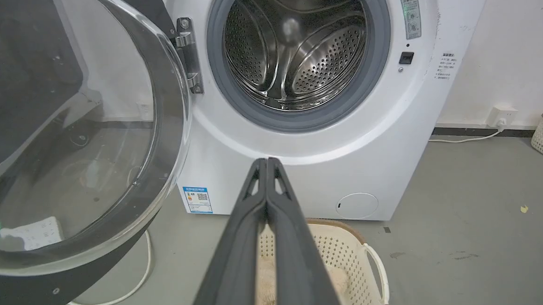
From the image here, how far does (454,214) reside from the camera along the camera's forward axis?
28.30 inches

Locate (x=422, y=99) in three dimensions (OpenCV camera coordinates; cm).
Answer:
(29.7, -10.5, 44.2)

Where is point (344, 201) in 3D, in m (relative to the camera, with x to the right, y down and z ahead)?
(0.198, 0.134, 0.624)

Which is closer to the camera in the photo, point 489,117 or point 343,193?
point 343,193

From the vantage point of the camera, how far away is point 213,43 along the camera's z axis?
42.8 cm

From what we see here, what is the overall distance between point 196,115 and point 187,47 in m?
0.14

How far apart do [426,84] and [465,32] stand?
9.9cm

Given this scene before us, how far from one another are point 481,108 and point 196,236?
4.256ft

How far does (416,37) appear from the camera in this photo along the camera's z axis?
1.305ft

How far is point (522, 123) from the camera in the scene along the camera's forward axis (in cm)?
102.5

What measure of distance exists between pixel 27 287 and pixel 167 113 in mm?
266

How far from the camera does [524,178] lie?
2.716ft

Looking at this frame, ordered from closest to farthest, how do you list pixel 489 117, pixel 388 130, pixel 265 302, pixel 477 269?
pixel 265 302, pixel 388 130, pixel 477 269, pixel 489 117

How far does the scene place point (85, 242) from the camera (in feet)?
0.78

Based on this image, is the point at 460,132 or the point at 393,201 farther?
the point at 460,132

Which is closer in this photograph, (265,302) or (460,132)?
(265,302)

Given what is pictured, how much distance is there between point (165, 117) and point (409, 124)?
1.527 ft

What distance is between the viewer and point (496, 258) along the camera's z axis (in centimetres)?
59.3

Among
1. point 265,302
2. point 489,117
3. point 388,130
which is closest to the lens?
point 265,302

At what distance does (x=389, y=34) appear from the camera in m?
0.40

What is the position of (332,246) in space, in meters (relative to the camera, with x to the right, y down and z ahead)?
(0.144, 0.226, 0.544)

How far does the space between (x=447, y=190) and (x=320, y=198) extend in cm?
52.9

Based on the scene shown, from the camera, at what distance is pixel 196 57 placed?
43.9cm
